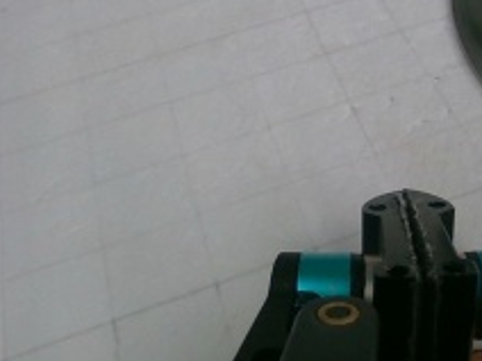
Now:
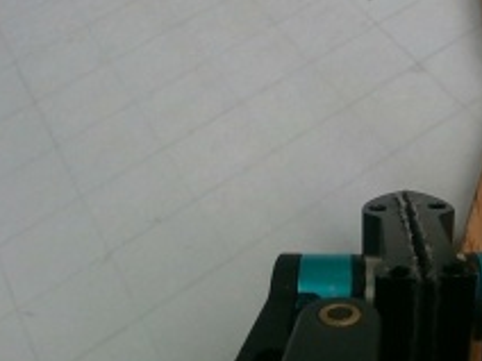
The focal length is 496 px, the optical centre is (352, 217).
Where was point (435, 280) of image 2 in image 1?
on the gripper
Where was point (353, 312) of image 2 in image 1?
on the gripper
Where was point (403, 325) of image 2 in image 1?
on the gripper
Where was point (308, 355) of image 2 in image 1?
on the gripper
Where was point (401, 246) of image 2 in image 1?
on the gripper
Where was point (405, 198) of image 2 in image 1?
on the gripper
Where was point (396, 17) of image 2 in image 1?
out of view
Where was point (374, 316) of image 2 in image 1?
on the gripper
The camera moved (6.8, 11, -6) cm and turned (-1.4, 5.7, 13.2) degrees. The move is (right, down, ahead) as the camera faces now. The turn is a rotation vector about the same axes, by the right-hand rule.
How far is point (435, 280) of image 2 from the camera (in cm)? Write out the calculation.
In image 1: it moves with the camera, so can't triangulate
Depth ≈ 7.1 cm
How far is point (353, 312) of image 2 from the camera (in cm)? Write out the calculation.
In image 1: it moves with the camera, so can't triangulate
Depth ≈ 6.7 cm
